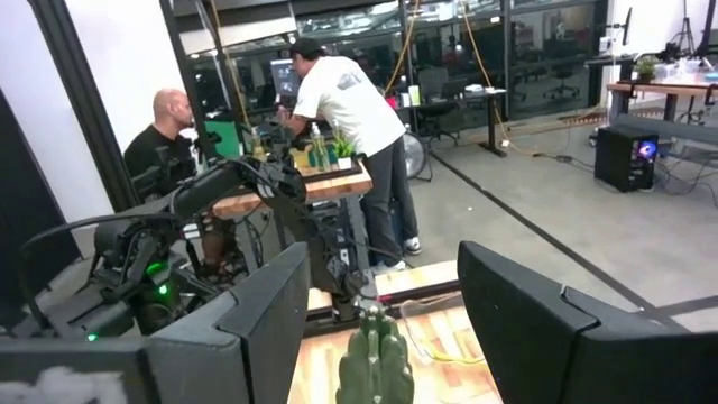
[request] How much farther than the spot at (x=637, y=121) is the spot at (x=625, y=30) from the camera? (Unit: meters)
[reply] 0.92 m more distance.
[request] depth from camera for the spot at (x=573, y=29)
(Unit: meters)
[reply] It's about 4.59 m away.
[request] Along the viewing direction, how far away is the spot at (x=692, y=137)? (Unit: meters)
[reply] The camera is 2.70 m from the spot at (x=692, y=137).
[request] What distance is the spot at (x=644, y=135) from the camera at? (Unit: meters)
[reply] It's about 2.88 m away.
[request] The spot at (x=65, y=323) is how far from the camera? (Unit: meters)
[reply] Depth: 0.38 m.
